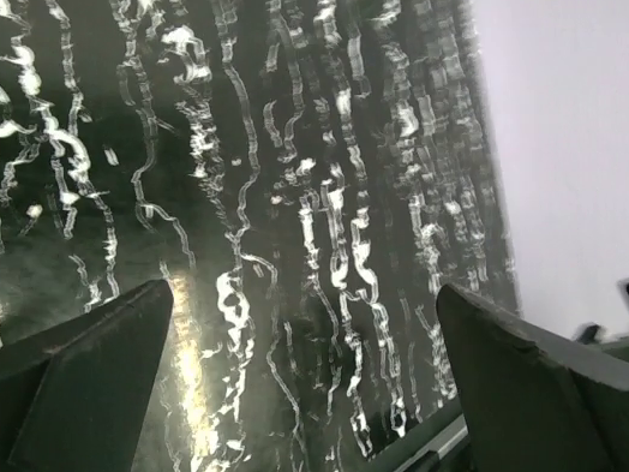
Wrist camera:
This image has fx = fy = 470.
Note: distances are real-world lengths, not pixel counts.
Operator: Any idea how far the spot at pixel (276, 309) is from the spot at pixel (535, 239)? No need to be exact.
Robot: About 23 inches
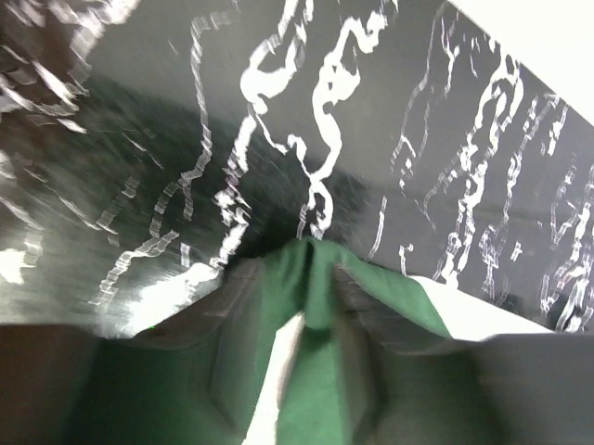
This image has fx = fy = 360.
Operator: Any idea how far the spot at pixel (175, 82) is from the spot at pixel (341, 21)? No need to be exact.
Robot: About 4 inches
